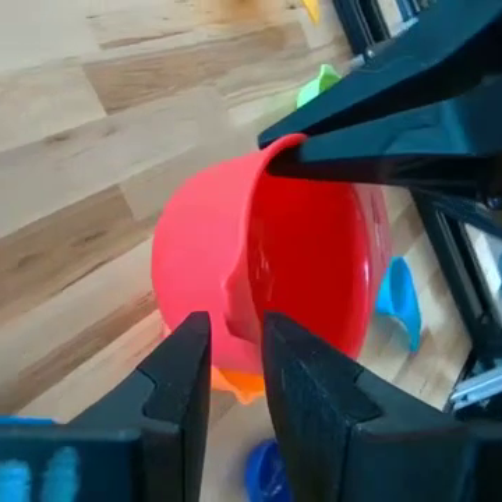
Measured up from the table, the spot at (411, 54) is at 213 millimeters.
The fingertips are 183 millimeters off the table.
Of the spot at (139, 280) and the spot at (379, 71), the spot at (139, 280) is lower.
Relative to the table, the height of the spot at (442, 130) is 217 millimeters.
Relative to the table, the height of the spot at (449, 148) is 218 millimeters.
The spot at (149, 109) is 0 millimeters above the table.
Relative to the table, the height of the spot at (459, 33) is 225 millimeters.
